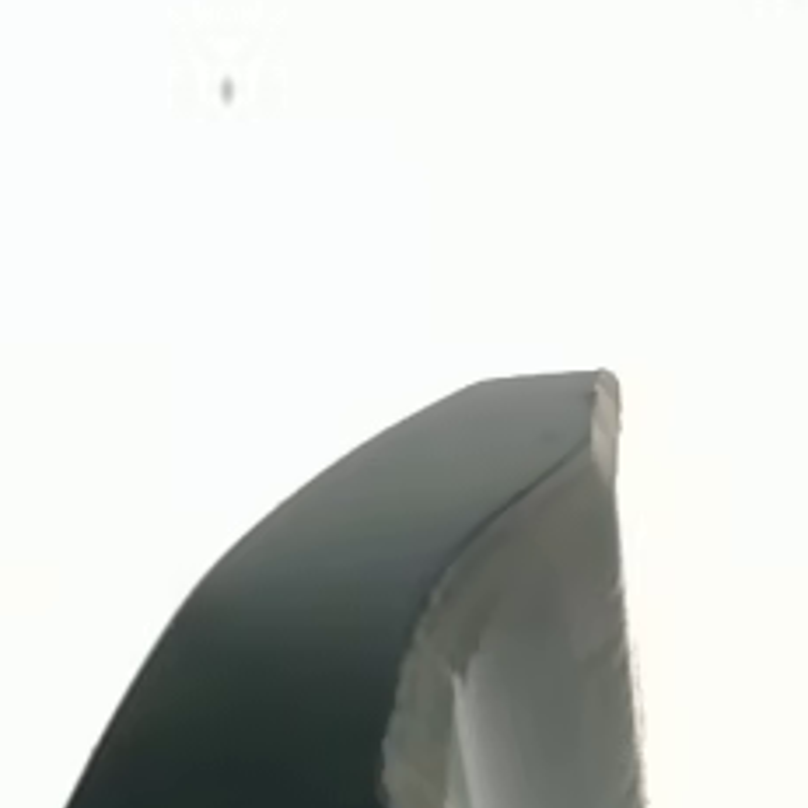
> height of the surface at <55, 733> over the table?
It's 0 mm up.
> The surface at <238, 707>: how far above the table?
It's 215 mm up.
